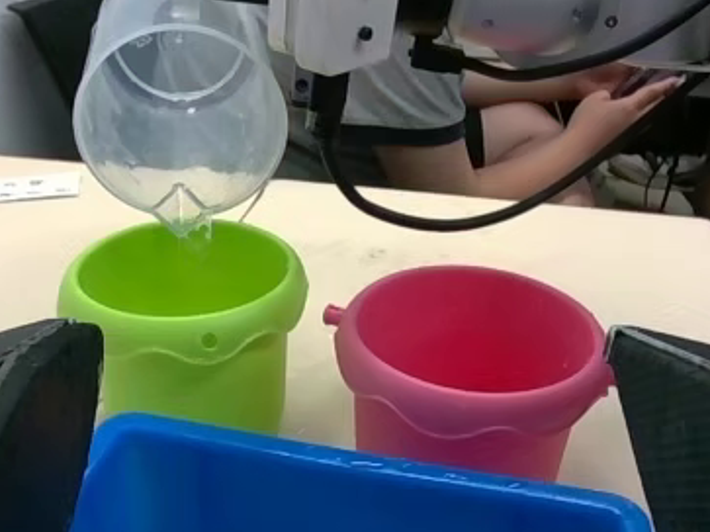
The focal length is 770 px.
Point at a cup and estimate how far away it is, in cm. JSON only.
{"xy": [212, 290], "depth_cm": 40.7}
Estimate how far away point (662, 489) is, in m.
0.085
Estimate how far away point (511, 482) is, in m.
0.258
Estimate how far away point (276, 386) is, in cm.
36.7
